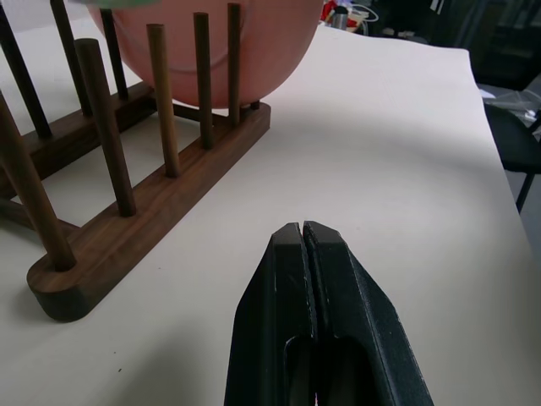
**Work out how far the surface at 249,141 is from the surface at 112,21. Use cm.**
13.4

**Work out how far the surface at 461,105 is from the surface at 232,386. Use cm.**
41.1

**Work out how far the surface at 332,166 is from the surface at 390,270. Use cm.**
9.9

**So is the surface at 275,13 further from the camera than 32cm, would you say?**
Nope.

